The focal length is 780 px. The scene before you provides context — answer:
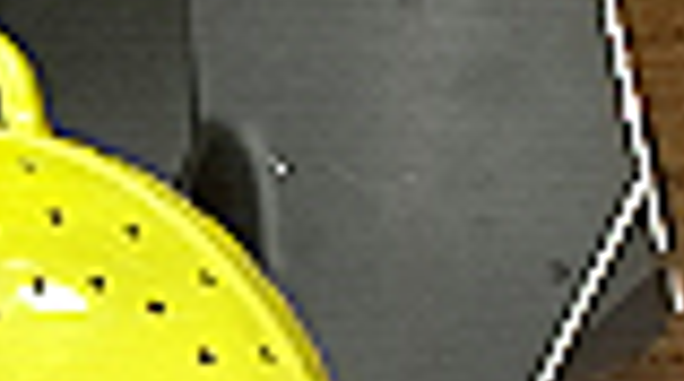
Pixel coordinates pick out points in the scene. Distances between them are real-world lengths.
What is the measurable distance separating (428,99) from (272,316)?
0.321 meters

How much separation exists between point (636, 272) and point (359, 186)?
5.36 inches

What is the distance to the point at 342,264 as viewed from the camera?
42.8cm

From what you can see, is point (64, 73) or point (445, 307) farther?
point (64, 73)

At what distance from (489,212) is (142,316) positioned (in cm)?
29.6

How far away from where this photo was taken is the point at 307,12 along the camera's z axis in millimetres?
453

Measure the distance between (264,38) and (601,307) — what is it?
226 millimetres

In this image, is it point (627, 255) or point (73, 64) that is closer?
point (627, 255)

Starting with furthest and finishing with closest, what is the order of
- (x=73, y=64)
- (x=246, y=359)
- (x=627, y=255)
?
(x=73, y=64), (x=627, y=255), (x=246, y=359)

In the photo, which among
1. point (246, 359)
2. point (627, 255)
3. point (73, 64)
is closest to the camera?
point (246, 359)

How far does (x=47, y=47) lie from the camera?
543 mm

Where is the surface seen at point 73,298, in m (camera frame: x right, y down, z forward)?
(-0.051, 0.021, 0.145)

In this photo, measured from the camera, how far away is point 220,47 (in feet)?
1.519

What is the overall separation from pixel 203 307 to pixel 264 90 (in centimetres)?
32.5

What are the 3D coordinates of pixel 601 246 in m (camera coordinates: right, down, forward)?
(0.120, 0.026, 0.403)

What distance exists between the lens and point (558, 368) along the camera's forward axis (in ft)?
1.301

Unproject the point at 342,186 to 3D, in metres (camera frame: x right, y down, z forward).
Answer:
(-0.001, -0.003, 0.435)

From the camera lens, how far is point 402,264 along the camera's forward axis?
422 millimetres

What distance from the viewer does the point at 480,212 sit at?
41.9 centimetres

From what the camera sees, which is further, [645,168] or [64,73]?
[64,73]

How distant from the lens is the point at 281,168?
17.51 inches

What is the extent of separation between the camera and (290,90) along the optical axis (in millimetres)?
449

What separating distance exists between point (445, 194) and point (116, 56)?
0.248 metres
